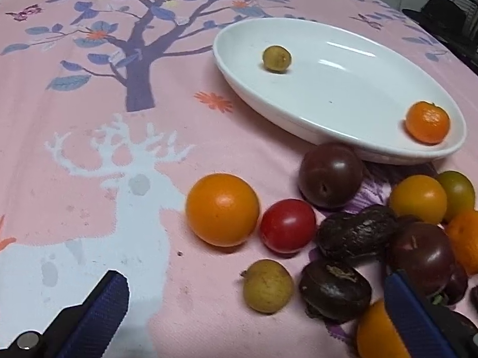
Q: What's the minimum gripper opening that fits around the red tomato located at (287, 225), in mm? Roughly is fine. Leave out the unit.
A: 30
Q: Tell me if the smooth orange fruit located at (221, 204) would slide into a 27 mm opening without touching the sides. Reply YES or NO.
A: NO.
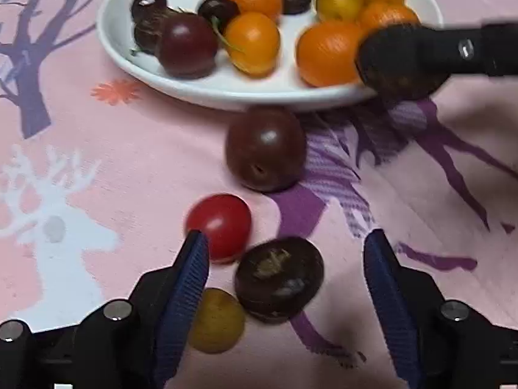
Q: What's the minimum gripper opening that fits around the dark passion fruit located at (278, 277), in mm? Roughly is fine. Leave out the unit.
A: 37
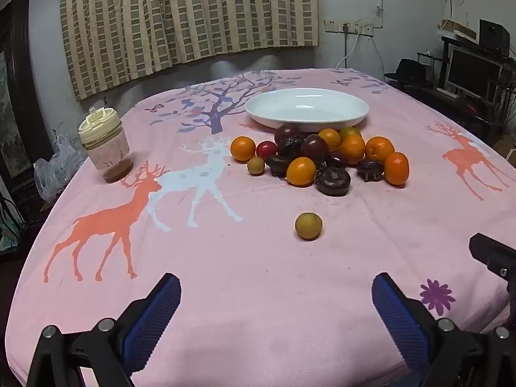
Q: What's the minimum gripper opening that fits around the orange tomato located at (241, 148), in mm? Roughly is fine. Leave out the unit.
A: 37
